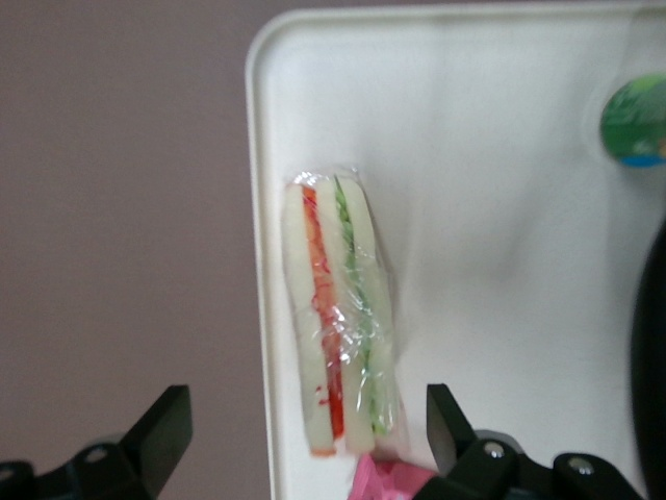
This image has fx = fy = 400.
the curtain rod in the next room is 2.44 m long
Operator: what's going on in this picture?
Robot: a plastic-wrapped sandwich lies on a white tray, with black gripper fingers at the bottom and parts of a few other items at the edges.
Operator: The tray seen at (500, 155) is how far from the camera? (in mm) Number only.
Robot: 241
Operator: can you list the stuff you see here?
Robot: a wrapped sandwich, a white tray, a round green item, something pink, a dark curved object and black gripper fingers.
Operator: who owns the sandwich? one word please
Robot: unknown
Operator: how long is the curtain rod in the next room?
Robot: the curtain rod is 2.44 m long.
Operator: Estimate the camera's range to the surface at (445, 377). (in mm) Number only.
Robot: 279
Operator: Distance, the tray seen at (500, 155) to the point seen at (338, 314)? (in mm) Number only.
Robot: 136
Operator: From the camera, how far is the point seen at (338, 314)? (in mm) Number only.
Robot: 241
